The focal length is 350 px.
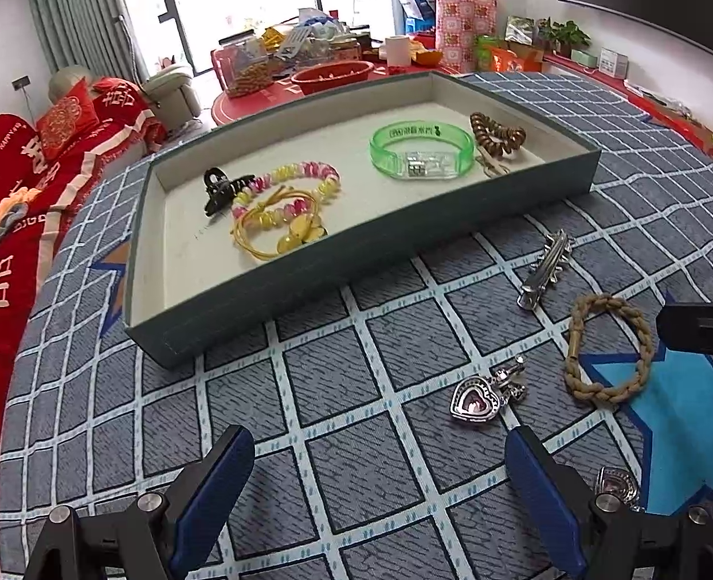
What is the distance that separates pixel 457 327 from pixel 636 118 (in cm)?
43.8

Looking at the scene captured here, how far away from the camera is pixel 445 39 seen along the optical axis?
1.966 meters

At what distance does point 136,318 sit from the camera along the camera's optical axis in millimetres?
144

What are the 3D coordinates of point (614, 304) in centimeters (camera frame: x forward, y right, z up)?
(13.7, 12.3, -0.3)

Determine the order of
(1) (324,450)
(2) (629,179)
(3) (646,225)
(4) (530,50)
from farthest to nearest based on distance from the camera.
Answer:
(4) (530,50), (2) (629,179), (3) (646,225), (1) (324,450)

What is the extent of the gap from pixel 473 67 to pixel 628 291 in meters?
2.657

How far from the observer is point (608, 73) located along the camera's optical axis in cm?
135.9

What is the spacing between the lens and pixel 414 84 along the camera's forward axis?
316 mm

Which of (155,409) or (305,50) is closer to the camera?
(155,409)

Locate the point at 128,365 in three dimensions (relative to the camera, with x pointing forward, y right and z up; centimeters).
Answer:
(16.2, -12.6, -3.7)

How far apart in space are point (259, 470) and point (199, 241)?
0.157m

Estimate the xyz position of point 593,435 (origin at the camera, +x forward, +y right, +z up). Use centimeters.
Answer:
(10.5, 9.1, -5.3)

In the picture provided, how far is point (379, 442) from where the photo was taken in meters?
0.119

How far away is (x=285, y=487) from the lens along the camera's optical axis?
11.2cm

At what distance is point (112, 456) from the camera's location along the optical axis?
0.418 ft

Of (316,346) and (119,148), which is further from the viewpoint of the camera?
(119,148)

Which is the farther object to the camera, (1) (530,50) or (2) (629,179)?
(1) (530,50)

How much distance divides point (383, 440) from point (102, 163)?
1.546 m

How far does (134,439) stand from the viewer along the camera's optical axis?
132mm

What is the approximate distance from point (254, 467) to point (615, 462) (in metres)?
0.140

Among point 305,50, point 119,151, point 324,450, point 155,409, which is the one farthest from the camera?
point 119,151

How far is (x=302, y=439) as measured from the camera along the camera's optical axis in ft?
0.408

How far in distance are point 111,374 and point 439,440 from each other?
17.5 centimetres
